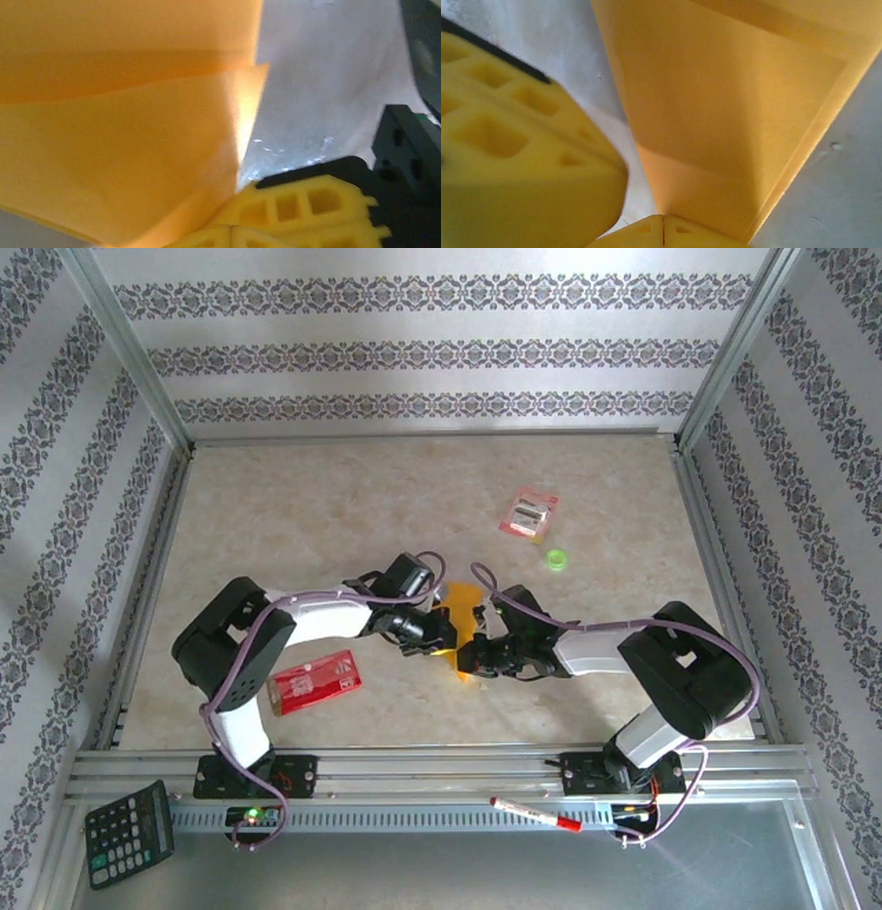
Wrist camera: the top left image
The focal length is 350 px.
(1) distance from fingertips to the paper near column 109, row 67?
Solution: 55 mm
